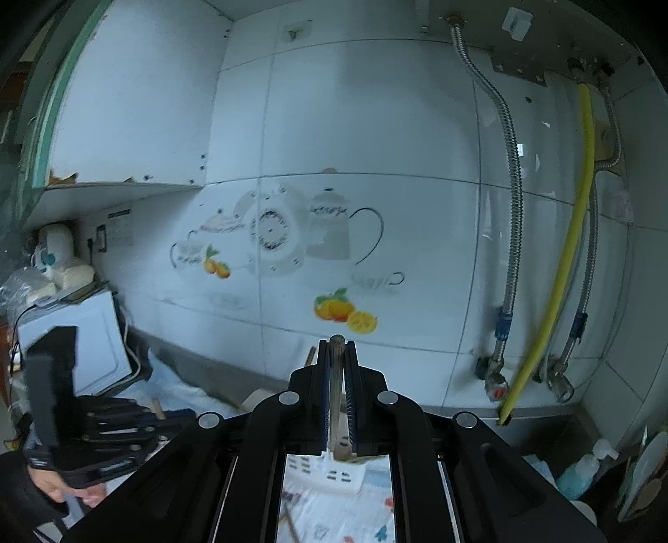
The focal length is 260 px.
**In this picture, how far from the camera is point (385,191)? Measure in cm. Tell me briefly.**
In this image, the depth of point (385,191) is roughly 33 cm.

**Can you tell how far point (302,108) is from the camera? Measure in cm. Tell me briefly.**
The depth of point (302,108) is 33 cm.

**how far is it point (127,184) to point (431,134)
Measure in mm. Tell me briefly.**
Measured point to point, point (127,184) and point (431,134) are 431 mm apart.

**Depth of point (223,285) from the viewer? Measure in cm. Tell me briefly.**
The distance from the camera to point (223,285) is 44 cm.

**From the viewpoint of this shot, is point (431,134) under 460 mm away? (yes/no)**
Yes

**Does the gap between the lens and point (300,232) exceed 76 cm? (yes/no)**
No

